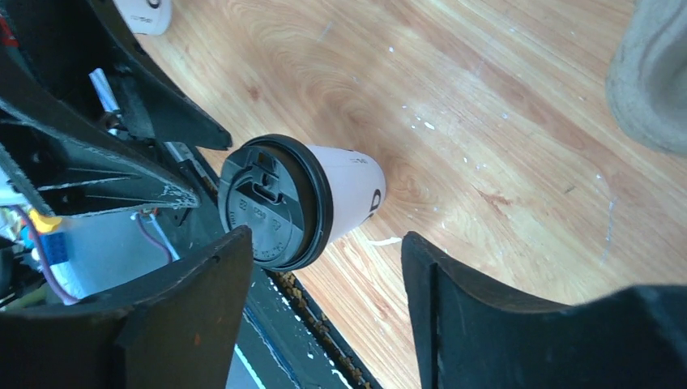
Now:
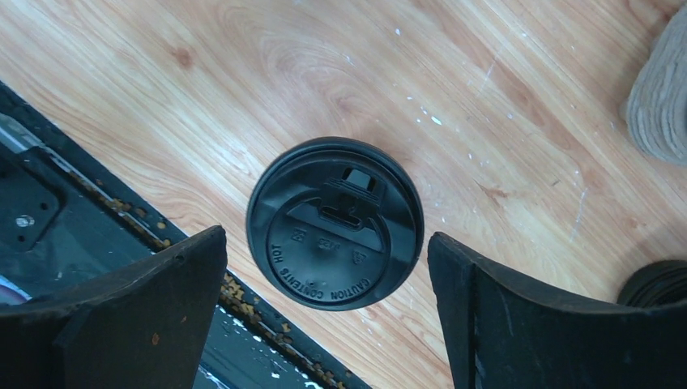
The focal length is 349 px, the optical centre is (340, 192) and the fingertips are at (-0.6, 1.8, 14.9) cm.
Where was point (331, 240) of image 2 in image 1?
[261, 209]
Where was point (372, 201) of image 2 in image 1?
[277, 179]
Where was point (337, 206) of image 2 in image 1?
[262, 183]
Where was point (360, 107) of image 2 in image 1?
[365, 118]
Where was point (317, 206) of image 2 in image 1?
[251, 182]
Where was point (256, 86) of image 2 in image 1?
[294, 108]
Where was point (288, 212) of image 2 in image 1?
[236, 186]
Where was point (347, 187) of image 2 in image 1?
[263, 168]
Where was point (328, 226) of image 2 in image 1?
[258, 198]
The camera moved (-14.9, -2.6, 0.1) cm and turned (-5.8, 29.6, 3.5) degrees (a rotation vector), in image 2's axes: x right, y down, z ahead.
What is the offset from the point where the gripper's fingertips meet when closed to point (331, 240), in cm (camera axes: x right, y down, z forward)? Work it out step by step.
In image 1: (261, 209)
Lens distortion: small
Corrected for the turn = (261, 209) rotated by (5.8, -29.6, -3.5) degrees = (23, 186)
Parallax in x = 23 - 331 = -308 px
Pixels from centre = 23 - 340 = -317 px
Depth = (focal length * move right - pixels from centre * move ahead) / parallax = (349 * (-14.9) - (-317) * 0.1) / (-308) = (-5200.1 - (-31.7)) / (-308) = -5168.4 / (-308) = 16.8 cm
Right of the camera = (x - centre x) * depth / focal length = (331 - 340) * 16.8 / 349 = -0.4 cm
Down from the camera = (y - centre y) * depth / focal length = (240 - 192) * 16.8 / 349 = 2.3 cm
Offset = (right, down, depth) - fingertips = (-0.4, 2.3, 16.8) - (-0.6, 1.8, 14.9) = (0.2, 0.5, 1.9) cm
Would closing now pinch that exact spot? maybe
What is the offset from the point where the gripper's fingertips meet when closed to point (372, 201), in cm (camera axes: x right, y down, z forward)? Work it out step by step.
In image 1: (277, 179)
Lens distortion: small
Corrected for the turn = (277, 179) rotated by (5.8, -29.6, -3.5) degrees = (45, 145)
Parallax in x = 45 - 372 = -327 px
Pixels from centre = 45 - 340 = -295 px
Depth = (focal length * move right - pixels from centre * move ahead) / parallax = (349 * (-14.9) - (-295) * 0.1) / (-327) = (-5200.1 - (-29.5)) / (-327) = -5170.6 / (-327) = 15.8 cm
Right of the camera = (x - centre x) * depth / focal length = (372 - 340) * 15.8 / 349 = 1.4 cm
Down from the camera = (y - centre y) * depth / focal length = (201 - 192) * 15.8 / 349 = 0.4 cm
Offset = (right, down, depth) - fingertips = (1.4, 0.4, 15.8) - (-0.6, 1.8, 14.9) = (2.0, -1.4, 0.9) cm
Would closing now pinch that exact spot? no
